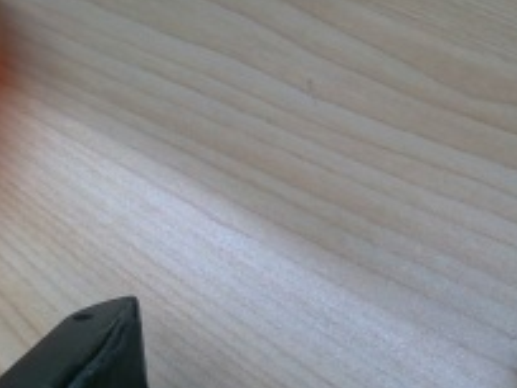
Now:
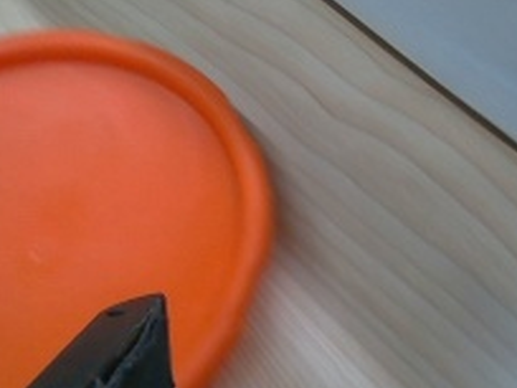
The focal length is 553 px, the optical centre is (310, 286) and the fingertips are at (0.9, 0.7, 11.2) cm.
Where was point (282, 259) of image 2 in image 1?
[3, 77]
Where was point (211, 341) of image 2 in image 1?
out of view
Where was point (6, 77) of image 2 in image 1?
out of view
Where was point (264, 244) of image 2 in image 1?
out of view
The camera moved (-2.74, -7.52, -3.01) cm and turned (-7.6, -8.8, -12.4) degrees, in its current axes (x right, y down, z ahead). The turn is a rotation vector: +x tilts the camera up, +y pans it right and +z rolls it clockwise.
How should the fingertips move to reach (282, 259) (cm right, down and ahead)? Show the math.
Same point in image 1: (3, 77)
Lens distortion: small
With the camera's turn undone = (3, 77) rotated by (7.6, 8.8, 12.4) degrees = (148, -48)
Disparity in y = -48 − 259 = -307 px
Pixels from centre = -48 − 286 = -334 px
Depth = (focal length × move down − pixels from centre × move ahead) / disparity = (553 × (-7.52) − (-334) × (-3.01)) / (-307) = (-4158.56 − 1005.34) / (-307) = -5163.9 / (-307) = 16.8 cm
Right of the camera = (x − centre x) × depth / focal length = (282 − 310) × 16.8 / 553 = -0.9 cm
Down from the camera = (y − centre y) × depth / focal length = (259 − 286) × 16.8 / 553 = -0.8 cm
Offset = (right, down, depth) − fingertips = (-0.9, -0.8, 16.8) − (0.9, 0.7, 11.2) = (-1.8, -1.5, 5.6) cm
Between the fingers? no
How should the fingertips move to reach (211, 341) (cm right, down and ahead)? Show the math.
Same point in image 1: out of view, so can't triangulate
Depth ≈ 14.9 cm
Right of the camera = (x − centre x) × depth / focal length = (211 − 310) × 14.9 / 553 = -2.7 cm
Down from the camera = (y − centre y) × depth / focal length = (341 − 286) × 14.9 / 553 = 1.5 cm
Offset = (right, down, depth) − fingertips = (-2.7, 1.5, 14.9) − (0.9, 0.7, 11.2) = (-3.6, 0.8, 3.7) cm
Between the fingers? no
